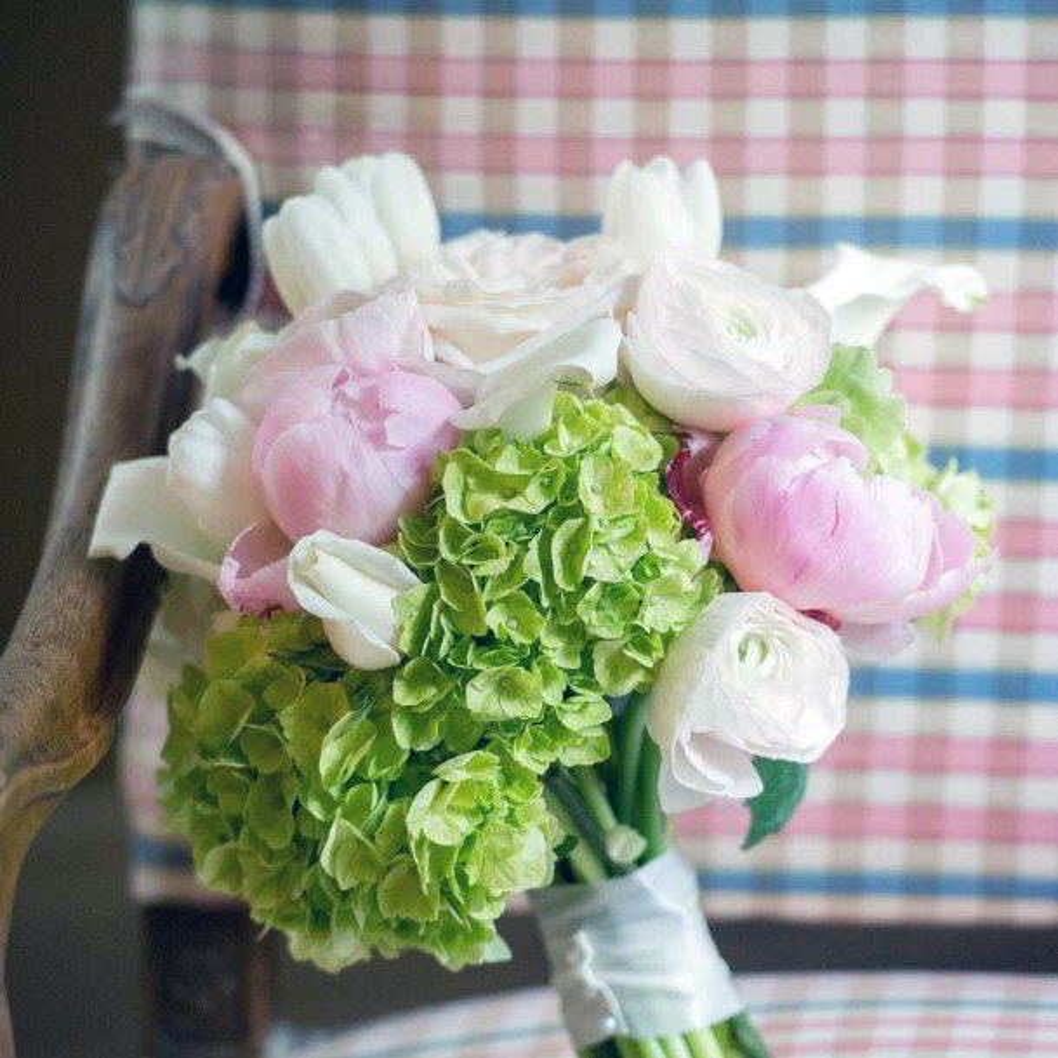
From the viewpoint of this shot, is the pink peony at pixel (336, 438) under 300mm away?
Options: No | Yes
No
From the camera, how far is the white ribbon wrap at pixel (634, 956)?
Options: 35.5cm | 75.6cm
75.6cm
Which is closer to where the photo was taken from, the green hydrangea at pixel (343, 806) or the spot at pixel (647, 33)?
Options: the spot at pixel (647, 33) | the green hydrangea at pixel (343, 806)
the green hydrangea at pixel (343, 806)
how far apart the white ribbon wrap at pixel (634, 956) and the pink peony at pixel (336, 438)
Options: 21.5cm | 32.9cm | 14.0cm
21.5cm
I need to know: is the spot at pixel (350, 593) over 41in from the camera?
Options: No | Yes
No
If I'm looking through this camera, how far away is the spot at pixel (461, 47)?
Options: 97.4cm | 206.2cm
97.4cm
